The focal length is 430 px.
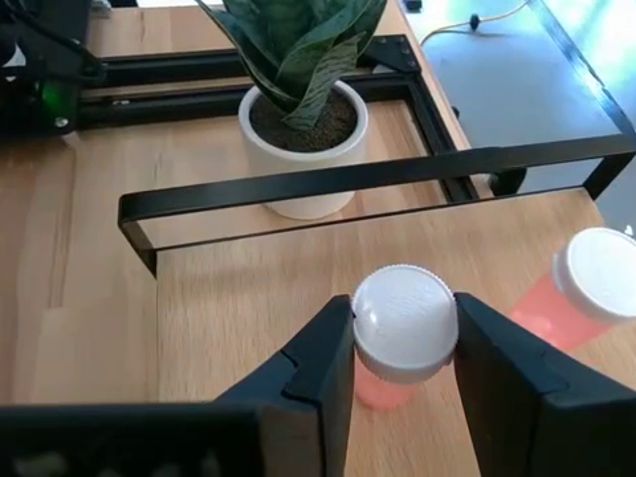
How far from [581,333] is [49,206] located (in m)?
0.38

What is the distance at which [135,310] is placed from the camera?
0.32m

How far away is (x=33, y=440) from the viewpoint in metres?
0.04

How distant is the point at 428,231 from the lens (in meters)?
0.18

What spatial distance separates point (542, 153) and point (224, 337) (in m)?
0.14

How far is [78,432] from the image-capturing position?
0.04 m

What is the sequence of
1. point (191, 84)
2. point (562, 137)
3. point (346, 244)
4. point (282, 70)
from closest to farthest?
point (346, 244)
point (282, 70)
point (191, 84)
point (562, 137)

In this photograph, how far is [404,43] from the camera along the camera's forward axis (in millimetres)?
451

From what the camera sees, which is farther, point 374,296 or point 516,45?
point 516,45

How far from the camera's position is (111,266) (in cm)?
33.5

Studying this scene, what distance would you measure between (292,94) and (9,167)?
26.4cm

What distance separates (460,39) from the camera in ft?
6.32

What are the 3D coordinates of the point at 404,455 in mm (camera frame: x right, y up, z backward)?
(29, -72, -139)

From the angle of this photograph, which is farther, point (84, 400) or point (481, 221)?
point (84, 400)

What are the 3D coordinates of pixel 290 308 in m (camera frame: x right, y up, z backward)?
(-0.010, -0.026, -0.165)

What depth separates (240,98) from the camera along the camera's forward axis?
409 mm

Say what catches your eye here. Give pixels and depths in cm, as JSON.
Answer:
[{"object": "white cap", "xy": [403, 318], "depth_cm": 10.0}]

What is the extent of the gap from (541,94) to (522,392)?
2.02m
